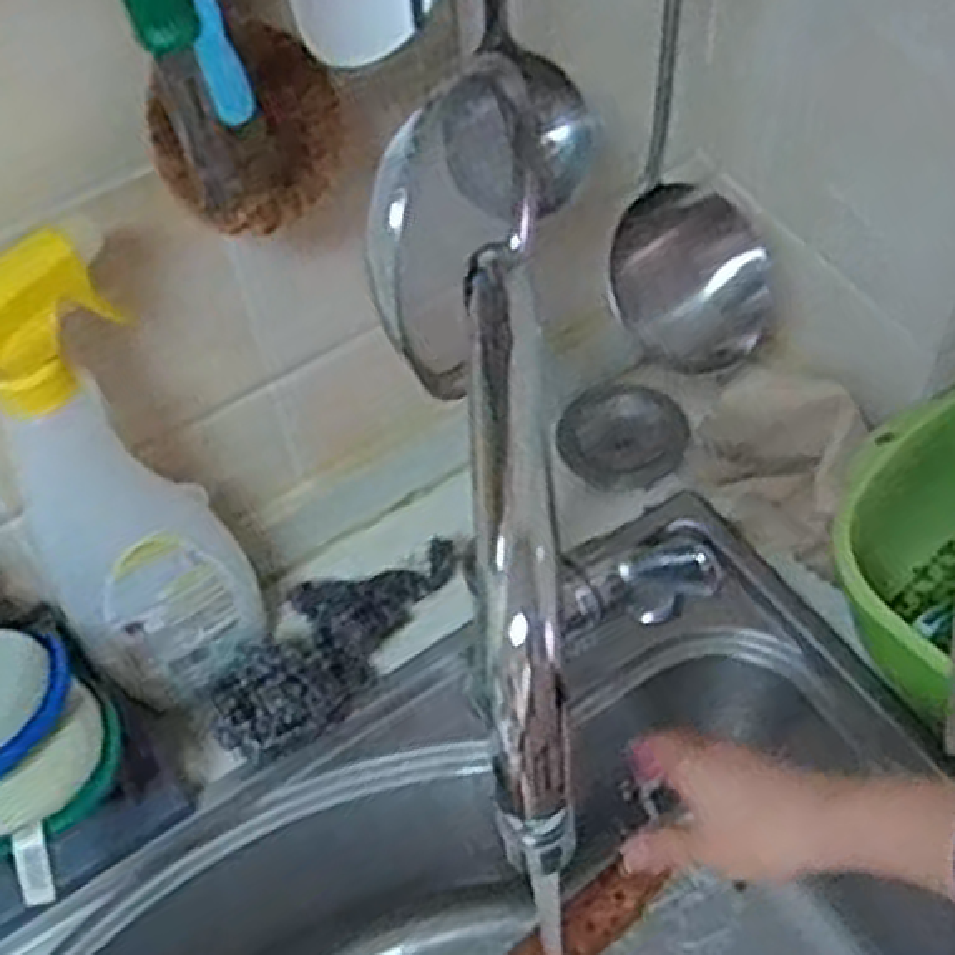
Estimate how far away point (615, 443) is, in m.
0.795
